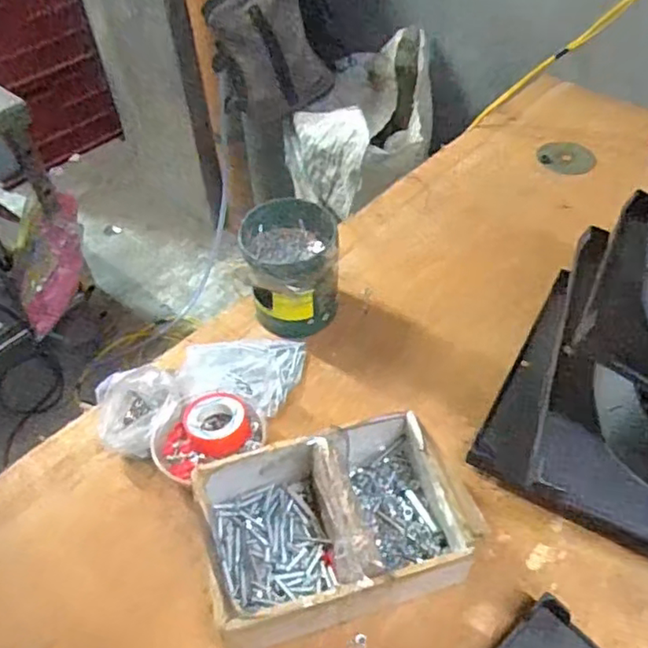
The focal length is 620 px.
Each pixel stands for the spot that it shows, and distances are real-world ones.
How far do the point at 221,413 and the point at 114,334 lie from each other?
4.194 feet

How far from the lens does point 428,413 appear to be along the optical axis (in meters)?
0.69

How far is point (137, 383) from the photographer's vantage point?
681mm

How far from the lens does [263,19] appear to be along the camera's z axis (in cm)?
117.1

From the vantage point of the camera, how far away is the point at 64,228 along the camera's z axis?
146.6cm

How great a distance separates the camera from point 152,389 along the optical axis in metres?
0.69

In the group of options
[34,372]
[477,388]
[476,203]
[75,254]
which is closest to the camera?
[477,388]

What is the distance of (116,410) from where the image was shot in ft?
2.15

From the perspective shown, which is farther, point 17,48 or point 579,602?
point 17,48

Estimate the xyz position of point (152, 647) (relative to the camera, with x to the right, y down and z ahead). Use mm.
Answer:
(-149, 281, 539)

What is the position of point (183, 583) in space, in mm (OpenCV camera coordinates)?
(-128, 238, 567)

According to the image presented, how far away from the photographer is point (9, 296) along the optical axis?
1.63 m

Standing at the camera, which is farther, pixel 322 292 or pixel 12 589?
pixel 322 292

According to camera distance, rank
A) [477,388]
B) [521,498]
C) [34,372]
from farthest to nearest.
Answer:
[34,372] → [477,388] → [521,498]

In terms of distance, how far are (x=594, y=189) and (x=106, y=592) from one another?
2.735ft

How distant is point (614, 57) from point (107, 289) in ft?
4.82

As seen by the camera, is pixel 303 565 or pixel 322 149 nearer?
pixel 303 565

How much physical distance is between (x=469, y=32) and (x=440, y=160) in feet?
1.40

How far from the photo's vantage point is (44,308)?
1.57 meters

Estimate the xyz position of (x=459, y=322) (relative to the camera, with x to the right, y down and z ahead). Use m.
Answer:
(0.168, -0.002, 0.771)

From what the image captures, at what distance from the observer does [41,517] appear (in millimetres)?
626

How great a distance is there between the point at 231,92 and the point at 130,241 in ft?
3.04

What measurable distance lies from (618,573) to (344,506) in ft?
0.85
